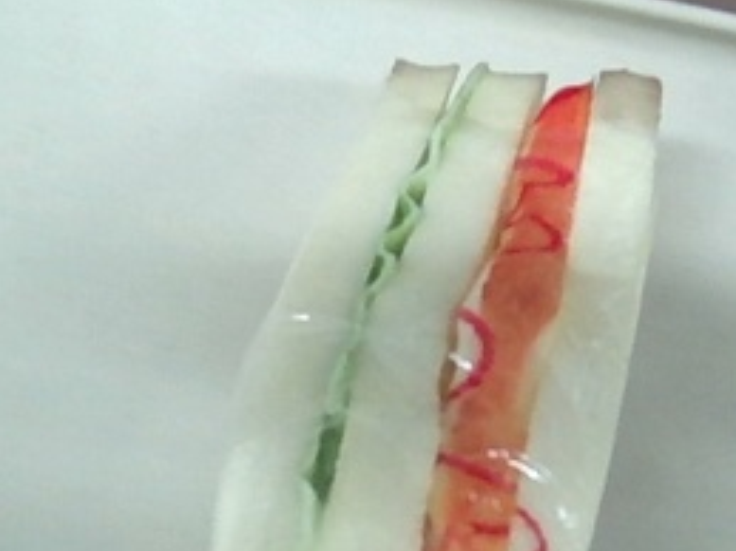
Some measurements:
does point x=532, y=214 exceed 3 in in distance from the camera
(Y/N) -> Y.
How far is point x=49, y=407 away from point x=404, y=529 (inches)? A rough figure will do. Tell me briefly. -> Somewhere around 6 in.
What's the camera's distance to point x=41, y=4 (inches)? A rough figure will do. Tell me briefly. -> Looks like 9 in.
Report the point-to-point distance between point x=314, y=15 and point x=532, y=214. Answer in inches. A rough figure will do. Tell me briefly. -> Roughly 4 in in a straight line.
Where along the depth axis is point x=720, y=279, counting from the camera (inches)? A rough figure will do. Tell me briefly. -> 9 in from the camera.
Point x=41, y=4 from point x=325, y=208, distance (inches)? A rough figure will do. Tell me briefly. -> About 4 in apart.
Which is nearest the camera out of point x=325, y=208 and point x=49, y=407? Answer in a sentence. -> Point x=325, y=208 is closest.
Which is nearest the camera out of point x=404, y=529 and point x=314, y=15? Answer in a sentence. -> Point x=404, y=529 is in front.
